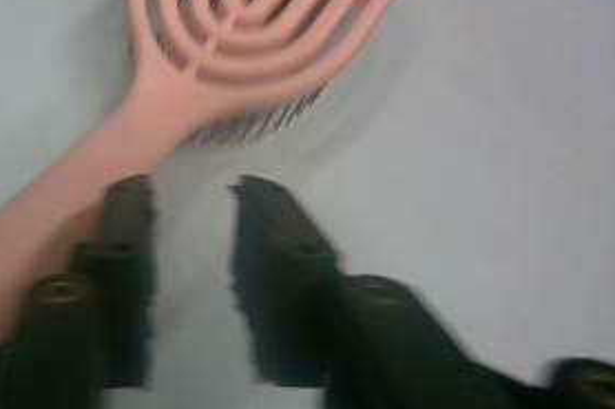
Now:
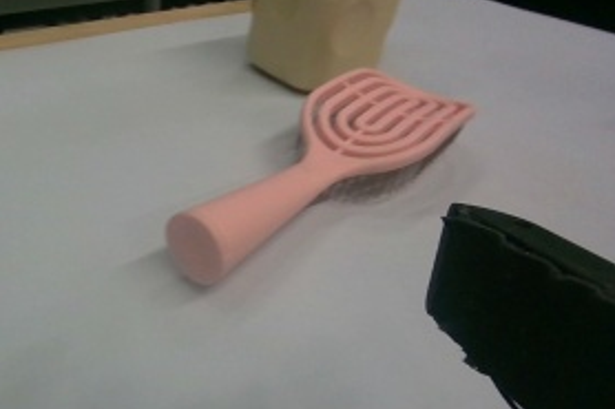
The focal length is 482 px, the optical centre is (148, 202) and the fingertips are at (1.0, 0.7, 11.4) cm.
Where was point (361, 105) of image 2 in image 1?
out of view
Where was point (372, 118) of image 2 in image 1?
out of view
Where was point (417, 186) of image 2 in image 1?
[316, 102]
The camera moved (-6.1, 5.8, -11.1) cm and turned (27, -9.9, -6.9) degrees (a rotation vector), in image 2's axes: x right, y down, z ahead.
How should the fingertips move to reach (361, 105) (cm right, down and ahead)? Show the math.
Same point in image 1: out of view, so can't triangulate
Depth ≈ 27.5 cm
Right of the camera = (x − centre x) × depth ÷ focal length = (361 − 148) × 27.5 ÷ 482 = 12.2 cm
Down from the camera = (y − centre y) × depth ÷ focal length = (105 − 202) × 27.5 ÷ 482 = -5.5 cm
Offset = (right, down, depth) − fingertips = (12.2, -5.5, 27.5) − (1.0, 0.7, 11.4) = (11.2, -6.2, 16.1) cm
Would the fingertips close on that exact spot? no
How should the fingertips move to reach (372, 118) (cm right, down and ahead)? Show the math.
Same point in image 1: out of view, so can't triangulate
Depth ≈ 26.6 cm
Right of the camera ≈ 12.5 cm
Down from the camera ≈ -4.7 cm
Offset = (right, down, depth) − fingertips = (12.5, -4.7, 26.6) − (1.0, 0.7, 11.4) = (11.5, -5.4, 15.2) cm
Would the fingertips close on that exact spot? no
